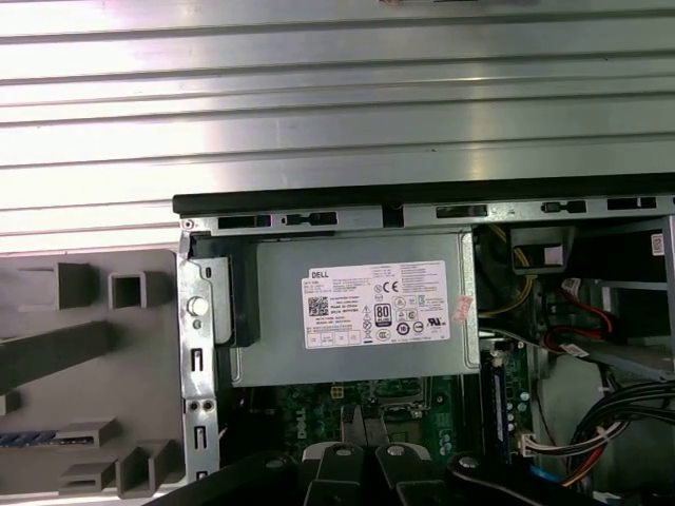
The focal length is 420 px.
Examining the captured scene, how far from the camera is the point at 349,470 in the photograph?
0.313 feet

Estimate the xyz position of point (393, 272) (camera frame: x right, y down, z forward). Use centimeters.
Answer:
(3.0, 0.8, 22.3)

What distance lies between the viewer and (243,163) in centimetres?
38.3

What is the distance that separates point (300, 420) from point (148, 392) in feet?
0.453

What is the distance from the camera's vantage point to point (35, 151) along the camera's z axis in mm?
380

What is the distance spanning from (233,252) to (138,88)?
0.874 ft

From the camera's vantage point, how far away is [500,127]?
1.279ft

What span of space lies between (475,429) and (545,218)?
21.8 cm

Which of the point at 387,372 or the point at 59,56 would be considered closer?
the point at 387,372

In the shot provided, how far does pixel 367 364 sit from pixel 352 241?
6.5 centimetres

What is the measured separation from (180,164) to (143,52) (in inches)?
4.44

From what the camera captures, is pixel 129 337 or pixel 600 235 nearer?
pixel 600 235

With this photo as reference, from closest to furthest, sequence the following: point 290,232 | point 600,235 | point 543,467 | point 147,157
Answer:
point 290,232, point 600,235, point 543,467, point 147,157

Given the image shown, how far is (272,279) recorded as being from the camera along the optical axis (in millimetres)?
221

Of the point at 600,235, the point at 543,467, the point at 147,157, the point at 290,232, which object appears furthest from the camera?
the point at 147,157

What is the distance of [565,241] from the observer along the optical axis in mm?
227

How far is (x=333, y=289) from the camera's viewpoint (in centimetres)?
22.2

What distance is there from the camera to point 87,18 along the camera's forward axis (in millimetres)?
385

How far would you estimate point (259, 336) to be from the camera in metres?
0.220

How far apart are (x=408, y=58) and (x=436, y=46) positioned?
0.094ft

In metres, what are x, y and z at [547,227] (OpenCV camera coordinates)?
(0.114, -0.017, 0.226)

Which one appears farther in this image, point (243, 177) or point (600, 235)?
point (243, 177)

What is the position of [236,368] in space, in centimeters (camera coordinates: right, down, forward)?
(-5.3, 5.8, 21.9)
